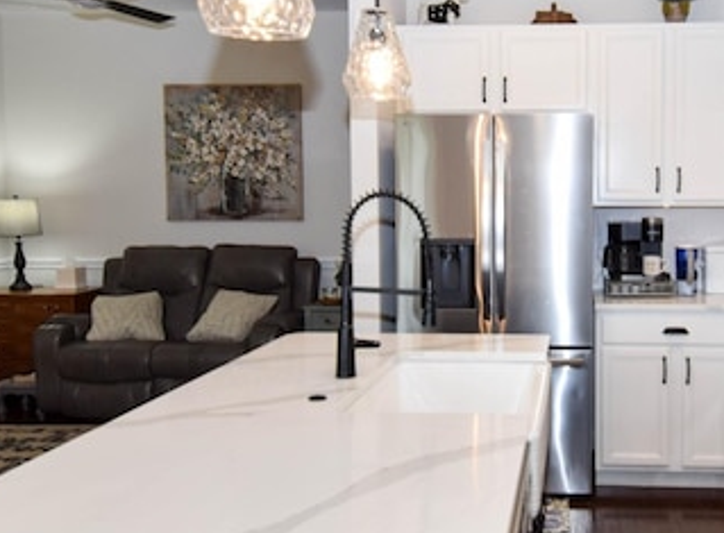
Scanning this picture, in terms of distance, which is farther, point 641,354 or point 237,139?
point 237,139

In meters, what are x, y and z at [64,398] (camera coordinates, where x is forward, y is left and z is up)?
(5.52, 1.80, -0.80)

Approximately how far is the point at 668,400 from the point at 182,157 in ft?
12.6

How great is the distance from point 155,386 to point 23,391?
950 millimetres

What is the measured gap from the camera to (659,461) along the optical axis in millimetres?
3948

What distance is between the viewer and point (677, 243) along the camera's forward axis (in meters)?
4.42

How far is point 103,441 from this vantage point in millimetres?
1828

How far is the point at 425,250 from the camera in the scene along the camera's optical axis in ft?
7.43

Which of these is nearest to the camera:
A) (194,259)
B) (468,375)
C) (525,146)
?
(468,375)

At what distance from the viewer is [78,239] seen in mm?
6516

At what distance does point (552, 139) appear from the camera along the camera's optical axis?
3.78 meters

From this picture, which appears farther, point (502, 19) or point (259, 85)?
point (259, 85)

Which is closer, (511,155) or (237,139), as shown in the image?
(511,155)

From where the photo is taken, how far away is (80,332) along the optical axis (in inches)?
222

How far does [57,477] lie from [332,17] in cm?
496

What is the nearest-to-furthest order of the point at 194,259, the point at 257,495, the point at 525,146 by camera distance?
1. the point at 257,495
2. the point at 525,146
3. the point at 194,259

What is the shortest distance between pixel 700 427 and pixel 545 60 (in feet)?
6.17

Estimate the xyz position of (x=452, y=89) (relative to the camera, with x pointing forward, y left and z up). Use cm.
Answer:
(415, -44, 86)

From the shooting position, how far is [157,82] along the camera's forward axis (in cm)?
629

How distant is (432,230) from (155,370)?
2.24 meters

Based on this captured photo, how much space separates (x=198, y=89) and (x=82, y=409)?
231 centimetres

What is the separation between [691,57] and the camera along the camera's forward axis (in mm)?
4000

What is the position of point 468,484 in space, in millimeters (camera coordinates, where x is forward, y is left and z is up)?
(1453, -181, -365)
